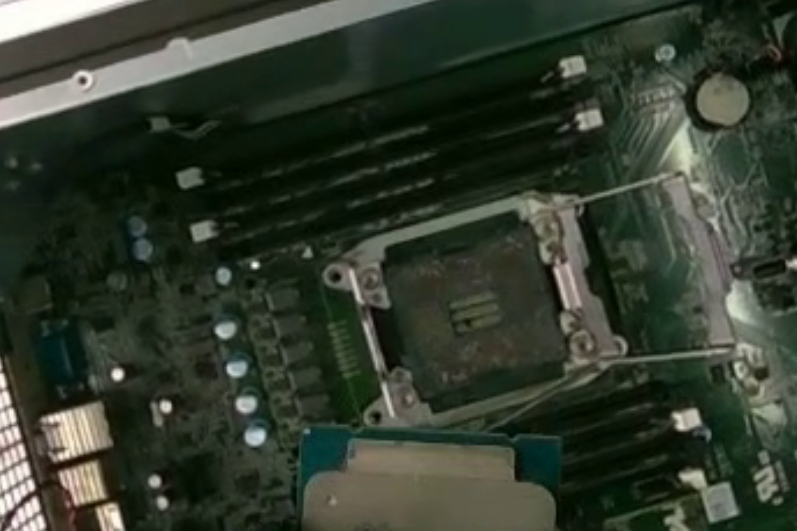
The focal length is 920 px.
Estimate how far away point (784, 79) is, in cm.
35.5
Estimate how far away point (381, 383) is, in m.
0.346
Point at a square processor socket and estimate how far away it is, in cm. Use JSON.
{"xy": [480, 307], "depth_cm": 34.9}
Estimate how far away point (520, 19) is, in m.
0.307
